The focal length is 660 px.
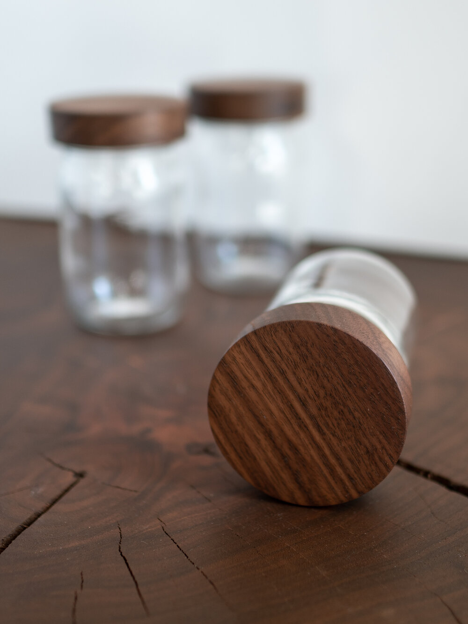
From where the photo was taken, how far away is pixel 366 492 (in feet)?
1.33

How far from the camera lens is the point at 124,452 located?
48cm

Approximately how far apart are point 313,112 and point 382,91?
0.30ft

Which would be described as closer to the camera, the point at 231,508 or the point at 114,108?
the point at 231,508

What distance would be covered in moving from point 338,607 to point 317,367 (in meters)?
0.13

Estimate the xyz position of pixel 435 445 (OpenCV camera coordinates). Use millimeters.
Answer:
(147, 98, 484)

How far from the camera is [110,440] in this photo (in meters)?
0.49

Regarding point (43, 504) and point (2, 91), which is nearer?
point (43, 504)

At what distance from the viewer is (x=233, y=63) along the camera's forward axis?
87 centimetres

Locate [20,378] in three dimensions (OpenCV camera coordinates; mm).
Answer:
(-187, 59, 581)

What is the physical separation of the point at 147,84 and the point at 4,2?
0.24 m

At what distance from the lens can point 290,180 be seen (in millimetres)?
820

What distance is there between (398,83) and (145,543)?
0.64 meters

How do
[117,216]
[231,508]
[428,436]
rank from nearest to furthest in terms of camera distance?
[231,508] → [428,436] → [117,216]

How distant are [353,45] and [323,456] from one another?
594mm

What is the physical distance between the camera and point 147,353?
631mm

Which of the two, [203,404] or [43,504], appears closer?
[43,504]

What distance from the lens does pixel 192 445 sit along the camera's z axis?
0.49 meters

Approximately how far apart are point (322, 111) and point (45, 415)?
0.54 metres

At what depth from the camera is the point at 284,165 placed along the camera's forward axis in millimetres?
803

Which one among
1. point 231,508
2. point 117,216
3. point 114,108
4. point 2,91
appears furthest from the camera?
point 2,91

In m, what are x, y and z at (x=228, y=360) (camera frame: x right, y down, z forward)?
(0.00, 0.03, 0.39)

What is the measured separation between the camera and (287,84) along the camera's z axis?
71 centimetres
